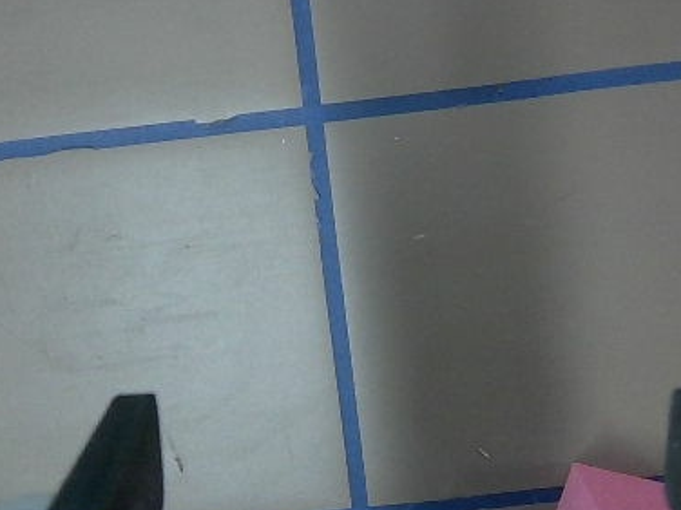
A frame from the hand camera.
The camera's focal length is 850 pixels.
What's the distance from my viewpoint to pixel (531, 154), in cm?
about 45.2 cm

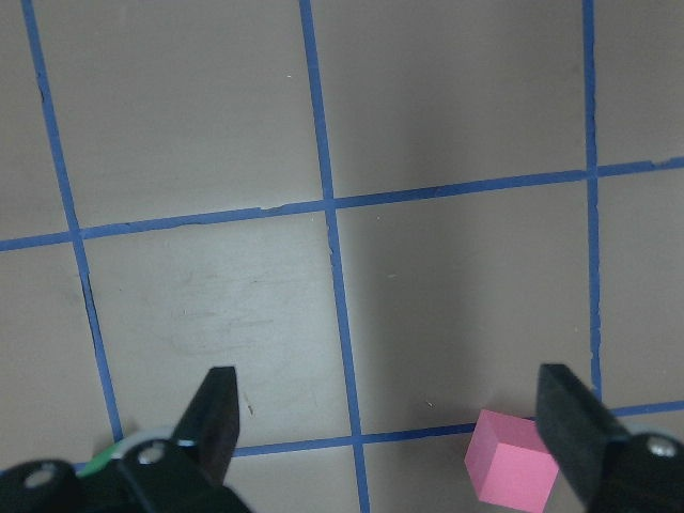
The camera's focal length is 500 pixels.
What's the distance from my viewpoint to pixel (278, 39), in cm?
about 42.9 cm

